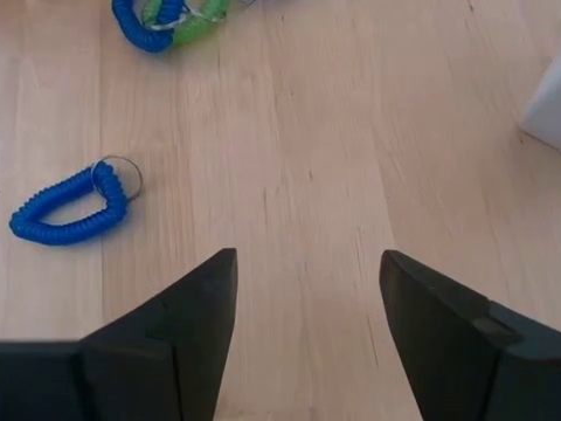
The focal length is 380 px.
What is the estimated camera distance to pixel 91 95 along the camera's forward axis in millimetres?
203

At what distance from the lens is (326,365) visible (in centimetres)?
16.8

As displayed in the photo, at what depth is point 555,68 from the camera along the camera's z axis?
16.9cm

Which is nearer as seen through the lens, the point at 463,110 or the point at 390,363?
the point at 390,363

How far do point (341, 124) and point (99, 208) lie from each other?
5.05 inches

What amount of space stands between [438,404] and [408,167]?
5.11 inches

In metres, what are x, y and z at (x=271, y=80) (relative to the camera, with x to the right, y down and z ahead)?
(-0.005, -0.069, 0.202)

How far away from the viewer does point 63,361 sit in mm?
34

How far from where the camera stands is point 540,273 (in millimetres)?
174

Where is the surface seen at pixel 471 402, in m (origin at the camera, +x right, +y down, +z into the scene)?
(0.033, 0.034, 0.066)

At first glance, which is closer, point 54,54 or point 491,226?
point 491,226

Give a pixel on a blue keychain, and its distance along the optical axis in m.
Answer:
(69, 213), 0.187 m

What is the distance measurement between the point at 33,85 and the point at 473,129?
0.235m

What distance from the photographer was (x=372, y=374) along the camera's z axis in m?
0.167

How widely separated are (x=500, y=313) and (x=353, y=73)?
0.523ft

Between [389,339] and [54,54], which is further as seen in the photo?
[54,54]

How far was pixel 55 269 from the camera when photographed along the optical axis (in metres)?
0.182

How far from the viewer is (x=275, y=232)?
18.3cm
